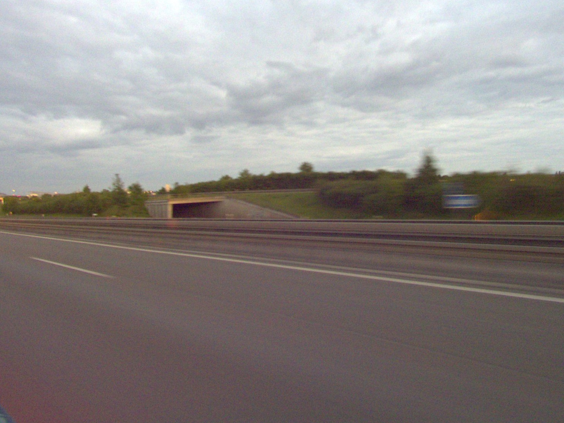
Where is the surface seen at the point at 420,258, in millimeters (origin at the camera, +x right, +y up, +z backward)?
(4134, -1379, -11334)

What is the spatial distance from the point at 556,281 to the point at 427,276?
8.09ft

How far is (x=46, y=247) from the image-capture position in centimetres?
1887

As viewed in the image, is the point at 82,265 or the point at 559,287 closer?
the point at 559,287

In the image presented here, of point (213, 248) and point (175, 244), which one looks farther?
point (175, 244)

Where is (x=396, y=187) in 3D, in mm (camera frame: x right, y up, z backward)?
(16239, 3321, -53770)

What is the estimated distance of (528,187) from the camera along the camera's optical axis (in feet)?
134

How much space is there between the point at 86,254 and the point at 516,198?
43.4 m

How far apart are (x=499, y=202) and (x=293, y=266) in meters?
39.6

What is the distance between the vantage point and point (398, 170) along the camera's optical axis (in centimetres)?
7960

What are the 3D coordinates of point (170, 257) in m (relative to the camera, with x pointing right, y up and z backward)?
(-4.01, -1.60, -13.75)

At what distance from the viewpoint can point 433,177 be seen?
54729 mm

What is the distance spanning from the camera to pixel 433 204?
49.5 metres

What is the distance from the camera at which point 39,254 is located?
610 inches

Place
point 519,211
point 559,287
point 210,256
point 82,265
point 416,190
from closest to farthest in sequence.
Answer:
point 559,287 < point 82,265 < point 210,256 < point 519,211 < point 416,190

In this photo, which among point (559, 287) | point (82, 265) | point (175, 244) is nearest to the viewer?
point (559, 287)

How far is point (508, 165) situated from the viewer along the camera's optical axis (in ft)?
148

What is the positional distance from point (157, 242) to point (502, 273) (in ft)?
55.4

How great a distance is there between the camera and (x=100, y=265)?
1162cm

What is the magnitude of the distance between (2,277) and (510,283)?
38.6 ft

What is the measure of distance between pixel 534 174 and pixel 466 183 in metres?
7.32

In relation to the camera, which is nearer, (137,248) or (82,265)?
(82,265)

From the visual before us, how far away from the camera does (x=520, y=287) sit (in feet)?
23.6
